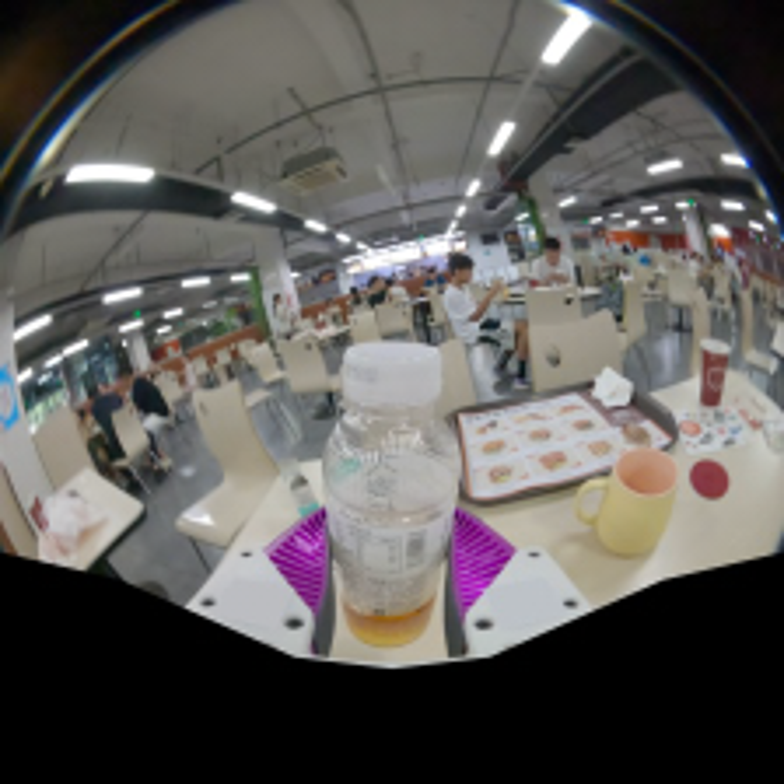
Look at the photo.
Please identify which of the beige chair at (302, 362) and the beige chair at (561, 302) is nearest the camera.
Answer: the beige chair at (561, 302)
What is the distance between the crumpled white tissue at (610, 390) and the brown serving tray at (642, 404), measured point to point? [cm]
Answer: ~8.3 centimeters
